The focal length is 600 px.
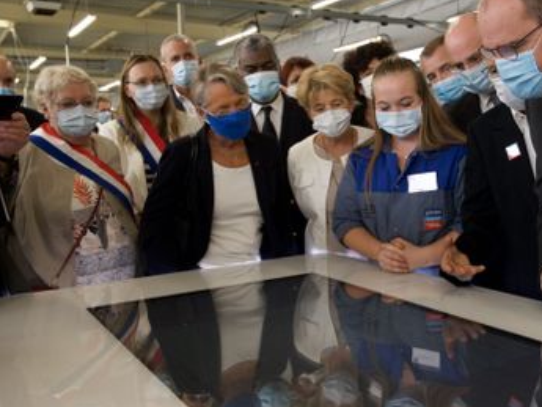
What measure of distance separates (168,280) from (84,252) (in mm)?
493

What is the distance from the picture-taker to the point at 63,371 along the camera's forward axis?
114cm

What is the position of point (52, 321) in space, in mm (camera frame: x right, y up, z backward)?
(-507, -276, -1495)

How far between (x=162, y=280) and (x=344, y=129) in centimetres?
99

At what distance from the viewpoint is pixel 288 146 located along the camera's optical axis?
9.70ft

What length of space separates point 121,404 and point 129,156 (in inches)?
77.4

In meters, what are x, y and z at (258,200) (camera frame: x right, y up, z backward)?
(-0.04, 0.01, -2.24)

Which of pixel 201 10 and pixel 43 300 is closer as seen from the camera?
pixel 43 300

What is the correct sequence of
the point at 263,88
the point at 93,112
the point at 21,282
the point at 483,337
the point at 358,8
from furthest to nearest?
the point at 358,8, the point at 263,88, the point at 93,112, the point at 21,282, the point at 483,337

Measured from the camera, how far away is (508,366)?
0.99 m

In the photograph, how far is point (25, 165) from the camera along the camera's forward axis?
7.45 feet

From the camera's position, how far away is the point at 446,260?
1.58 meters

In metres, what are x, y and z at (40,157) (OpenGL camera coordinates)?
(-0.82, 0.17, -2.30)

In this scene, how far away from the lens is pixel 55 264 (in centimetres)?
220

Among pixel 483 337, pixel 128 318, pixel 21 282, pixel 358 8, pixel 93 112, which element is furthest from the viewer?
pixel 358 8

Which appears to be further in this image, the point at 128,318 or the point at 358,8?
the point at 358,8

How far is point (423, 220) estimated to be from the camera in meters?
1.89

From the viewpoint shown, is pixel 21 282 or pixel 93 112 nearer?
pixel 21 282

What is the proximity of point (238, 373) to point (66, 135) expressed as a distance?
5.33ft

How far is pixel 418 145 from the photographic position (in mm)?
1993

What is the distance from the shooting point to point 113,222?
233cm

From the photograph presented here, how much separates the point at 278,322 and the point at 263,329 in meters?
0.05

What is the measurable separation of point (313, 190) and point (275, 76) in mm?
905
